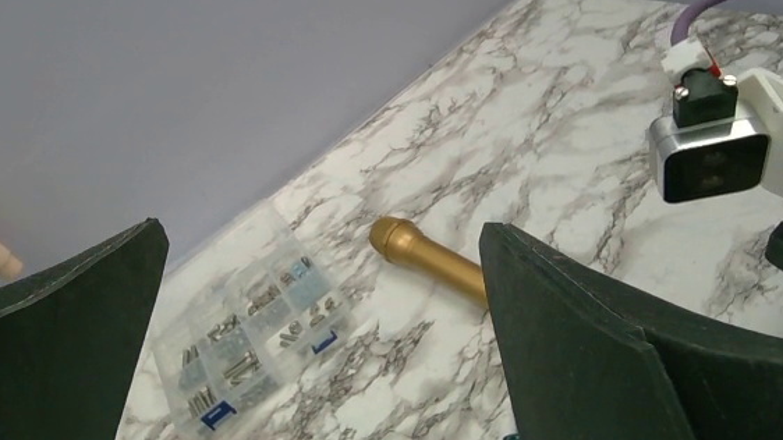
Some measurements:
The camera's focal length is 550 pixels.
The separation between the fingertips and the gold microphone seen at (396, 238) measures 16.7 in.
